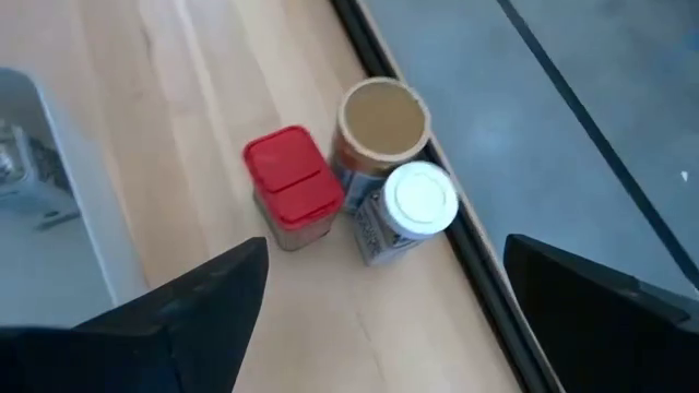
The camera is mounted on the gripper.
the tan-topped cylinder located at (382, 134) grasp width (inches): 2
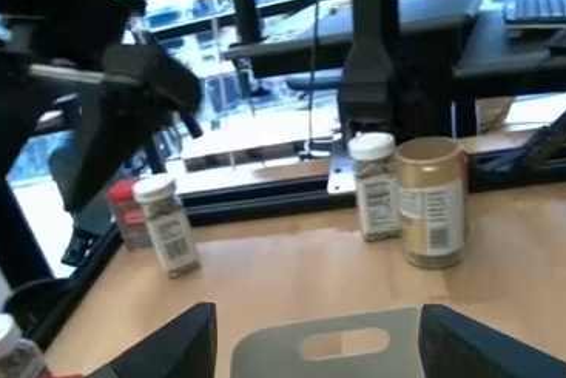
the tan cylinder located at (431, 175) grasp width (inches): 2
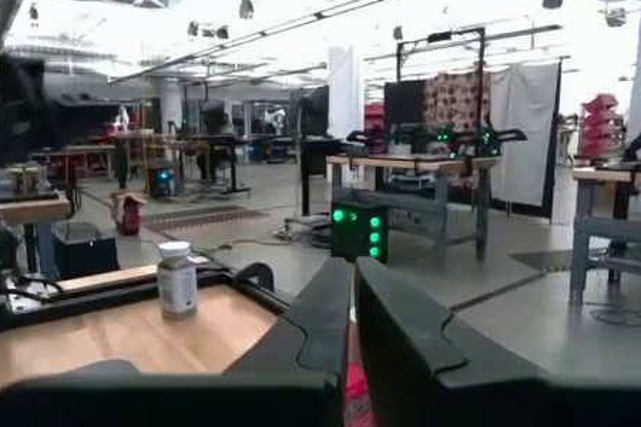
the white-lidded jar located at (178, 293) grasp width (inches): 2
